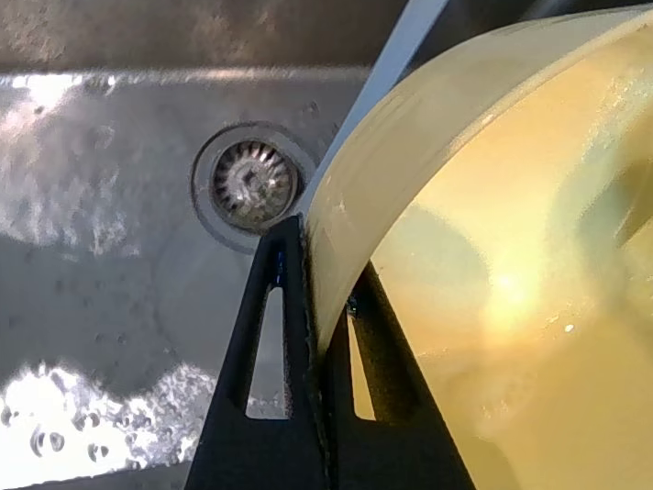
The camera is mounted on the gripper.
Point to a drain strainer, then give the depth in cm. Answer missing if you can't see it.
(x=254, y=186), 48.4 cm

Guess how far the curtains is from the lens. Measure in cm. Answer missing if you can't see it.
missing

